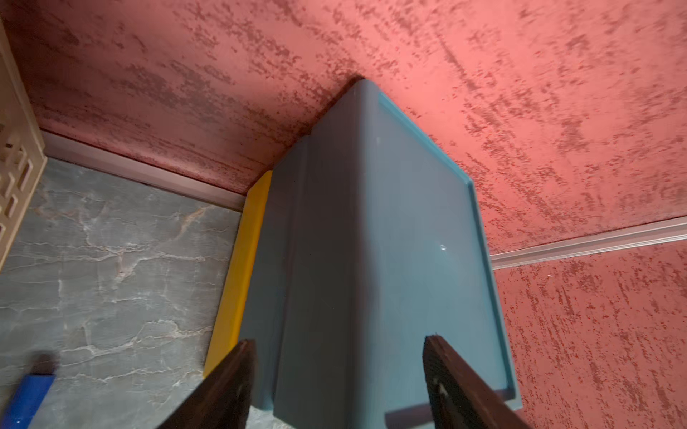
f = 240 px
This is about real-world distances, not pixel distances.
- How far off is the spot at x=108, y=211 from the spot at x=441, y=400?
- About 31 centimetres
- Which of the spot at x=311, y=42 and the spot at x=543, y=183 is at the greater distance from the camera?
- The spot at x=543, y=183
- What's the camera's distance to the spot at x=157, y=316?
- About 23 centimetres
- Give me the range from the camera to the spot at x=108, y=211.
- About 23 centimetres
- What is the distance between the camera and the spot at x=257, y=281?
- About 21 centimetres
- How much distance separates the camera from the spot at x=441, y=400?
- About 8 centimetres
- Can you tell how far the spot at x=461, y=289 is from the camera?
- About 19 centimetres
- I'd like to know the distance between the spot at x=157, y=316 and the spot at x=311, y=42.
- About 27 centimetres
